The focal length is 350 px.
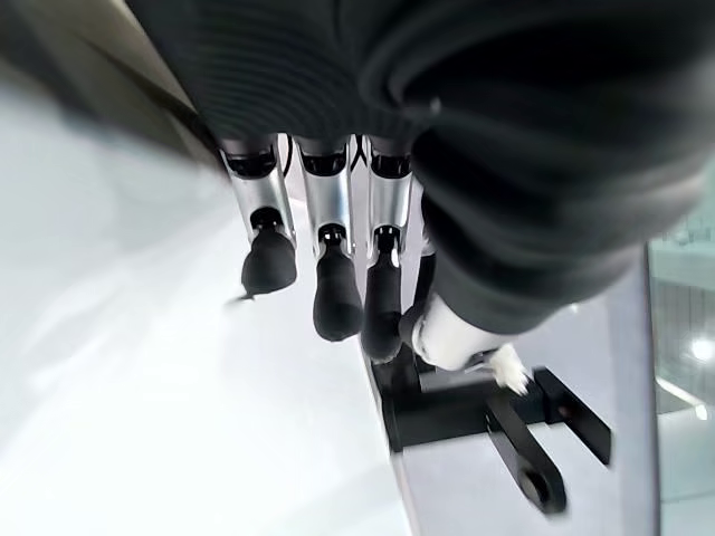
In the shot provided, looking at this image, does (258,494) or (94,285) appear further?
(258,494)

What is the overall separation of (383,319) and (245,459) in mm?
73

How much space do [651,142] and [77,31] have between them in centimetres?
10.2

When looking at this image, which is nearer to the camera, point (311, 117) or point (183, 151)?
point (311, 117)

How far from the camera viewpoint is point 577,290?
6.6cm

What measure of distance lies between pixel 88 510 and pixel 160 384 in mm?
28

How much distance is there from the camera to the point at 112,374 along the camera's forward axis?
74mm

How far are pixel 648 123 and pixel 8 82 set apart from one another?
0.313 ft

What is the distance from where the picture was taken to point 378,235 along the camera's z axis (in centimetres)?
14.9

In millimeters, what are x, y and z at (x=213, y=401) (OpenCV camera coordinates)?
(-33, 24, 76)

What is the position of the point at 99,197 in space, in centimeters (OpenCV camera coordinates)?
(-5.5, -1.9, 7.2)

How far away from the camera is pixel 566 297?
0.07 meters

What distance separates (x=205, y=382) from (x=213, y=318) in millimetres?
41

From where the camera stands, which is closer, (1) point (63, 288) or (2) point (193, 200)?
(1) point (63, 288)

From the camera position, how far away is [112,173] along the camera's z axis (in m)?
0.08

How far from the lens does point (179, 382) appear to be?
9.4 centimetres

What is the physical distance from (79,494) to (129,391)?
0.02 meters

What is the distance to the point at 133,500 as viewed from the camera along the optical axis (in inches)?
3.02

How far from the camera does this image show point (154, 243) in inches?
3.47

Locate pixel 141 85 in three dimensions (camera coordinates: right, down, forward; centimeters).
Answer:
(-5.5, -5.1, 8.7)

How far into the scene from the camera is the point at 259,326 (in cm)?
10.5
